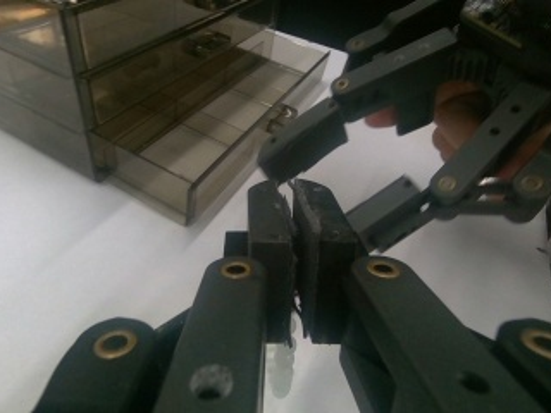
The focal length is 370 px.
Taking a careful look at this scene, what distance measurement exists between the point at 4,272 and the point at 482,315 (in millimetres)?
242

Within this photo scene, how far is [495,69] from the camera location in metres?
0.146

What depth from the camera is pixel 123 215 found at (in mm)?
208

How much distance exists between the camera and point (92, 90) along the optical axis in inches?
7.28

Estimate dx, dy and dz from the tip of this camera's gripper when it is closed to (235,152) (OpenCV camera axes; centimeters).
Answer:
(-2.7, -3.9, 11.3)

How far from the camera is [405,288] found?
0.069 metres

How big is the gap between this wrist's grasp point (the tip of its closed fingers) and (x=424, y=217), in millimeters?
53

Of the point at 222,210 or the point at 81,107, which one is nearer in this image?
the point at 81,107

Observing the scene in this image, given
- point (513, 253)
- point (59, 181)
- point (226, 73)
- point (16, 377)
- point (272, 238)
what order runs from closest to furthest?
point (272, 238) < point (16, 377) < point (59, 181) < point (513, 253) < point (226, 73)

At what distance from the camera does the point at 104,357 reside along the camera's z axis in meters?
0.054

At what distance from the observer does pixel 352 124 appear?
0.323 meters

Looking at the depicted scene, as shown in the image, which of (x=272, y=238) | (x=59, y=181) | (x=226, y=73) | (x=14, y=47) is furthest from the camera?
(x=226, y=73)

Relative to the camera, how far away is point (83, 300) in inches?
6.58

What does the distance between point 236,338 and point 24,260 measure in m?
0.168

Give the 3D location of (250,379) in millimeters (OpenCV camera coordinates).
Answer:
(-3, 23, 49)

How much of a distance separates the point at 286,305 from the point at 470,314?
6.27 inches

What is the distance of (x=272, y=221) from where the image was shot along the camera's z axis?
0.087m

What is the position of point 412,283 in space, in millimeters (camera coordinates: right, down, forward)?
(25, 14, 71)

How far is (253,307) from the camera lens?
0.063 meters

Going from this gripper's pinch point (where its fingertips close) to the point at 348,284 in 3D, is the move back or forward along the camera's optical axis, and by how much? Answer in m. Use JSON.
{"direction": "back", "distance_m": 0.037}

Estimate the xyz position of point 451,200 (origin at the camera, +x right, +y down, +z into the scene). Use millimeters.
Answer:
(55, -2, 121)

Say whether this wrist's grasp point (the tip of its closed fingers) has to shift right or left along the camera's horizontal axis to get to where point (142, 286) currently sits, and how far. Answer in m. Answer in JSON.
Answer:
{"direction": "left", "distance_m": 0.067}

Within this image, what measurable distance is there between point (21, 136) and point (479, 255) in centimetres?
29.9

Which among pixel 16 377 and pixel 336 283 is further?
pixel 16 377

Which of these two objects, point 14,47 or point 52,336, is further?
point 14,47

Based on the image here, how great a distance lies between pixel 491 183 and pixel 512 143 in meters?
0.015

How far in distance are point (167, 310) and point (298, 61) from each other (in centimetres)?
28.5
